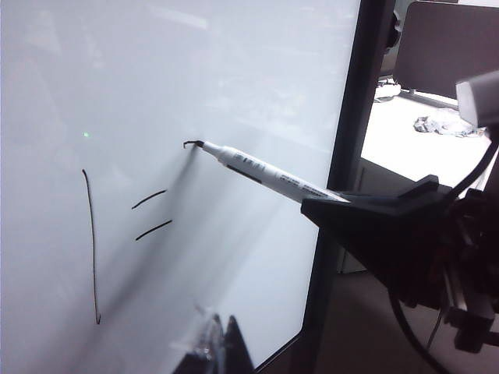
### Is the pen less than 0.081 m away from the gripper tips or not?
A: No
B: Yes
A

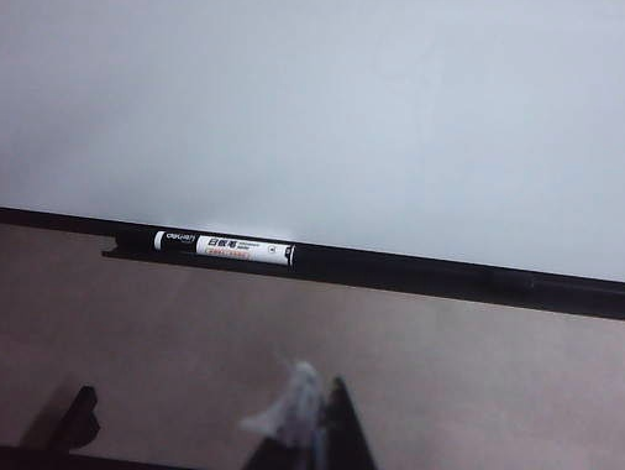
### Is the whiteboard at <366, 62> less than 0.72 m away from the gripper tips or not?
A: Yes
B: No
A

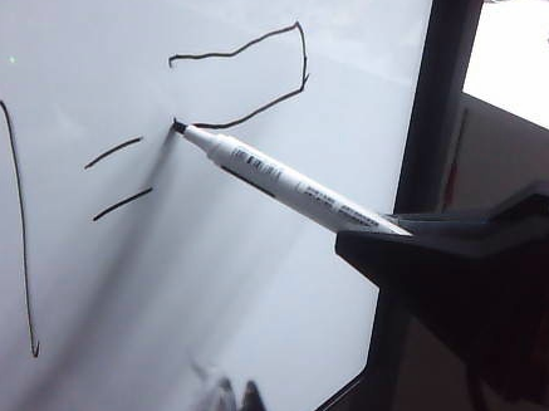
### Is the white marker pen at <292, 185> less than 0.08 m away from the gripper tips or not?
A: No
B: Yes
A

